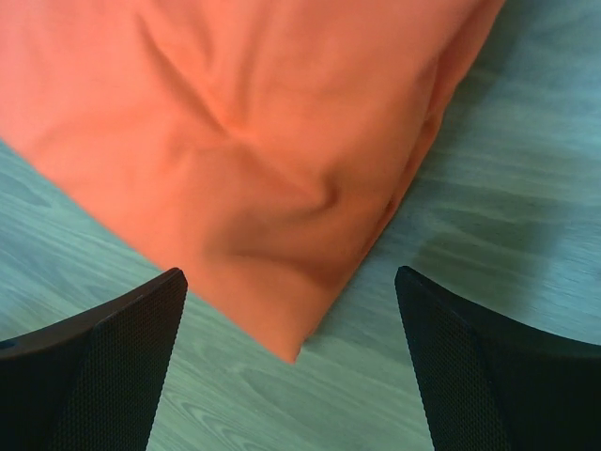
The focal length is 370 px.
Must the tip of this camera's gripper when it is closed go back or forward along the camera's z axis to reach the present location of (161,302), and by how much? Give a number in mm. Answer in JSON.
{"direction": "back", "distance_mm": 24}

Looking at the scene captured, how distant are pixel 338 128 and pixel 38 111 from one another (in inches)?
7.30

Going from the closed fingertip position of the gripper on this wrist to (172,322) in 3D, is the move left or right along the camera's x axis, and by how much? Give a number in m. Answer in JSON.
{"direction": "left", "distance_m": 0.043}

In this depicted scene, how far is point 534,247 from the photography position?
0.135 m

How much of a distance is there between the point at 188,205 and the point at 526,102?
13.9cm

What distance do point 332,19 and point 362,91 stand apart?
23 millimetres

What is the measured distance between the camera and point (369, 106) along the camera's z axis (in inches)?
4.47

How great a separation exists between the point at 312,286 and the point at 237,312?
43 mm

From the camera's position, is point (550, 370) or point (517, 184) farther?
point (517, 184)

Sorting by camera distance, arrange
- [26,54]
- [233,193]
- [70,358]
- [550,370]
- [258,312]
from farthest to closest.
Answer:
[26,54]
[258,312]
[233,193]
[70,358]
[550,370]

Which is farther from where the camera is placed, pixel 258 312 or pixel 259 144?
pixel 258 312

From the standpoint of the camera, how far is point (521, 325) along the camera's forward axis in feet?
0.288

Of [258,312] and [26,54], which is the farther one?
[26,54]

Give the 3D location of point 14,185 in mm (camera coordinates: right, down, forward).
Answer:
(-244, -36, 311)

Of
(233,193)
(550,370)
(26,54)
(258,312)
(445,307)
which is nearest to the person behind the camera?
(550,370)

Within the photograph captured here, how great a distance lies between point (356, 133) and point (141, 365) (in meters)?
0.097

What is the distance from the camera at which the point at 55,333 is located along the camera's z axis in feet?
0.279

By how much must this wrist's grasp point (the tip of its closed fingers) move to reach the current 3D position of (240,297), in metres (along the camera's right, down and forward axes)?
(-0.024, 0.014, 0.027)

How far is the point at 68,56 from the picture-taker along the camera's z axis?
0.190 metres

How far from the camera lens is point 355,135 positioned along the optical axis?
0.119 meters

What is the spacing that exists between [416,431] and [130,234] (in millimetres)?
181

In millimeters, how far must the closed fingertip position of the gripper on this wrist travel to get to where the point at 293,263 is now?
12

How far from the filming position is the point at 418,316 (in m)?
0.124

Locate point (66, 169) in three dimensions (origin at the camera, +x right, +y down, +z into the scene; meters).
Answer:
(-0.133, -0.033, 0.207)

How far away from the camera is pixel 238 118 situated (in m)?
0.148

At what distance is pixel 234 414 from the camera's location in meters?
0.262

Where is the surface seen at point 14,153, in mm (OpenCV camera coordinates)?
(-231, -60, 294)
